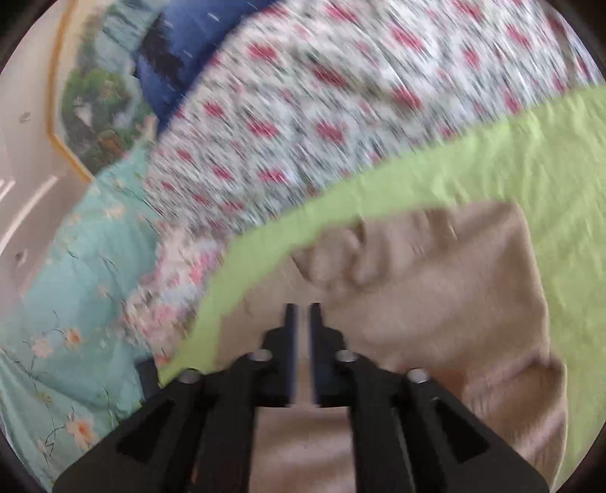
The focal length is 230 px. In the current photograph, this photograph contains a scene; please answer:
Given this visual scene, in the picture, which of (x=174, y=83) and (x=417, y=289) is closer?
(x=417, y=289)

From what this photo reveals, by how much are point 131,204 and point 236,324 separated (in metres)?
0.526

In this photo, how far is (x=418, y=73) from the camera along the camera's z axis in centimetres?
23.5

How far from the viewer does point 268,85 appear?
306 millimetres

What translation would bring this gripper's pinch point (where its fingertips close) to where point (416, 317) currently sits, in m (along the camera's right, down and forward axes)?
(0.116, 0.032, 0.080)

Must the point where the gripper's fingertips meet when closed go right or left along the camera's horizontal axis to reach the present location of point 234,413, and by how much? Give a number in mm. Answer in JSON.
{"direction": "left", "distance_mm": 20}

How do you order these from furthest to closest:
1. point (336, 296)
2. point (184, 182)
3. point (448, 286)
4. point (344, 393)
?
point (184, 182) > point (336, 296) > point (448, 286) > point (344, 393)

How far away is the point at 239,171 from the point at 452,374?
46.6 centimetres

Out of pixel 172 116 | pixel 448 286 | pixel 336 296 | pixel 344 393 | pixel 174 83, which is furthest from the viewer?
pixel 172 116

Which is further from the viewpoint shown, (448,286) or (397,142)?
(397,142)

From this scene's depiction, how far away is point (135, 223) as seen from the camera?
22.71 inches

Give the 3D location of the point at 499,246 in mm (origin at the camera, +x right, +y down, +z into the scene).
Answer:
(204, -3, 175)

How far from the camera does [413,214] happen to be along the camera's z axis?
0.266 m

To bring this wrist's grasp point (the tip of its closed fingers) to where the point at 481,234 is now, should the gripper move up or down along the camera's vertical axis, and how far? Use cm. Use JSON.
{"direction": "up", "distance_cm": 5.2}

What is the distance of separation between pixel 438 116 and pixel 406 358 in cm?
35.0

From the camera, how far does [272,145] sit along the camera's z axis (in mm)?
388

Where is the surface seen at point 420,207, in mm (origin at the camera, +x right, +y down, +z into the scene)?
(150, -53, 262)

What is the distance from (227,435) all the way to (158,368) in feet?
2.238

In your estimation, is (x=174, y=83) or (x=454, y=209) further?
(x=174, y=83)

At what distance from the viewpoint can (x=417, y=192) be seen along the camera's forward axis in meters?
0.293

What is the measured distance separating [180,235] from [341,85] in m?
0.578

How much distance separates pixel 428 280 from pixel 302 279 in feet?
0.609

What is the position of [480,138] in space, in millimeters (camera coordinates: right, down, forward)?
(274, -169, 247)

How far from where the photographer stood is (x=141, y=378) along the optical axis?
21.8cm

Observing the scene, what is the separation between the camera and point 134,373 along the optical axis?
47.0cm

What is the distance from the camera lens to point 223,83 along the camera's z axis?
1.050ft

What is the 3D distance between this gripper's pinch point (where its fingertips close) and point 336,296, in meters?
0.175
